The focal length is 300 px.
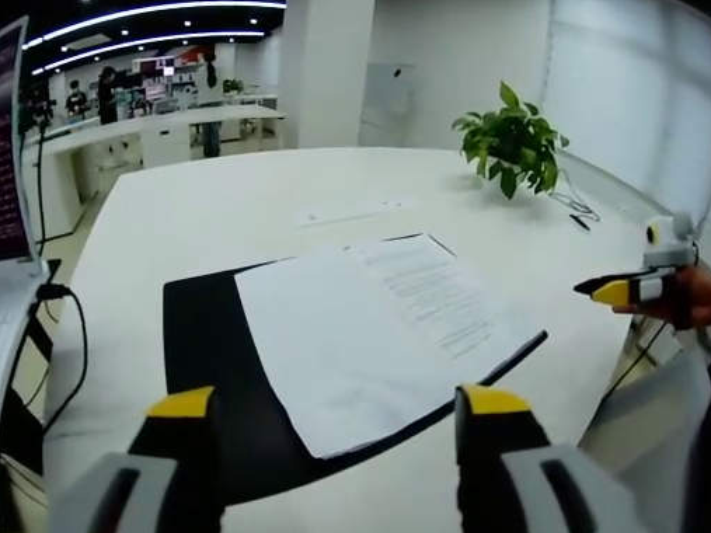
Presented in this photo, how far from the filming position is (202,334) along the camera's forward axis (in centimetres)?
31.5

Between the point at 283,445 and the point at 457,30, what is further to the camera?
the point at 457,30

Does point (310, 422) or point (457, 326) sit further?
point (457, 326)

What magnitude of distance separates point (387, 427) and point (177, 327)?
0.891 ft

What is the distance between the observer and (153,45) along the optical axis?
3.90m

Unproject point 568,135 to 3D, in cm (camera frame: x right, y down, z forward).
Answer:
(176.2, -103.7, 177.0)

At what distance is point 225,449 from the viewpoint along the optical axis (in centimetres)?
21.0

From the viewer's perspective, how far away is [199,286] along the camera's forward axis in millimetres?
383

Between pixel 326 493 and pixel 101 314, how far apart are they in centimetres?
36.7

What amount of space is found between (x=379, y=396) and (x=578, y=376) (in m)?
0.30

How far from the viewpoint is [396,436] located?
24.8 centimetres

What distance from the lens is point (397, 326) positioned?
0.37 m

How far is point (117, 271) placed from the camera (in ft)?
1.23

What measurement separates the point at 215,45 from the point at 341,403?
7897mm

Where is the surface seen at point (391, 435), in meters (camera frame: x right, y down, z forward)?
(0.037, 0.162, 0.249)

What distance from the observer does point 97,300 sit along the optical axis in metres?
0.32

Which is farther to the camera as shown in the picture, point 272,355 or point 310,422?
point 272,355
